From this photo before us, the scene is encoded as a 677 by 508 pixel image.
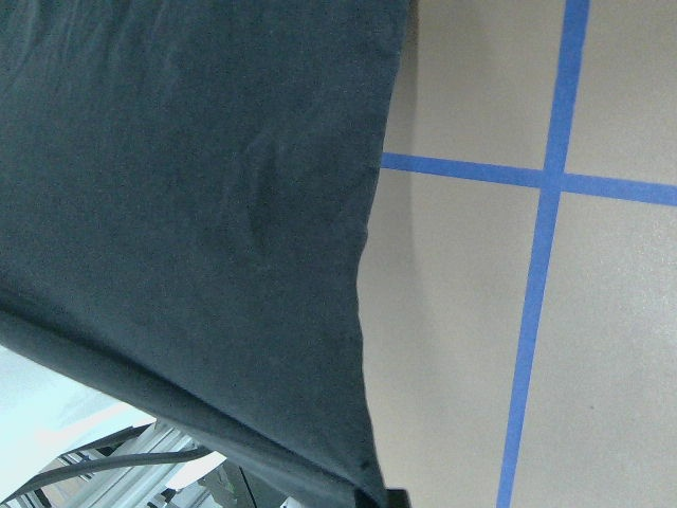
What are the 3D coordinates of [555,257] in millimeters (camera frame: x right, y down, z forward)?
(115, 3, 260)

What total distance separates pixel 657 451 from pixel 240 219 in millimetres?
269

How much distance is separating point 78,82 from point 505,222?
26.0 centimetres

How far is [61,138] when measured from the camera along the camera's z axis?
0.972ft

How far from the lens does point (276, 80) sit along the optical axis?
242mm

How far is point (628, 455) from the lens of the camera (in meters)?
0.291

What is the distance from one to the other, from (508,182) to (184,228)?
0.172 meters

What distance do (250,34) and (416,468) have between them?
1.162 feet

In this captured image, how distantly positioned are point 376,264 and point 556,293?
0.375 feet

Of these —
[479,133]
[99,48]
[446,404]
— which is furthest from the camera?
[446,404]

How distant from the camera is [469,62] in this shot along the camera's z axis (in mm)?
238

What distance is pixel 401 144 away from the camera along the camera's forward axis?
279 mm

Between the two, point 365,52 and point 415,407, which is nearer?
point 365,52

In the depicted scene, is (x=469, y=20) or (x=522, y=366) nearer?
(x=469, y=20)

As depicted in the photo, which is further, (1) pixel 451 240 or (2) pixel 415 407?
(2) pixel 415 407

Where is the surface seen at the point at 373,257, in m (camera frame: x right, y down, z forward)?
(0.023, 0.004, 0.329)

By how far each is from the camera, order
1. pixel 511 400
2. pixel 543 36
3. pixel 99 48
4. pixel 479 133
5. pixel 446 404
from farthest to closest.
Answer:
pixel 446 404
pixel 511 400
pixel 99 48
pixel 479 133
pixel 543 36

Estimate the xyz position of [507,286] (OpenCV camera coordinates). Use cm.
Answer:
(9.7, 2.0, 28.4)

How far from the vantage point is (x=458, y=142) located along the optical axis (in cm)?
26.0

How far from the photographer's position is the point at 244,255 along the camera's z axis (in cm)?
24.2

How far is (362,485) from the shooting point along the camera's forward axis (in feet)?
0.496

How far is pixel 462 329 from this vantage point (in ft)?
1.036

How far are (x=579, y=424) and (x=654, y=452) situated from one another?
4.1cm
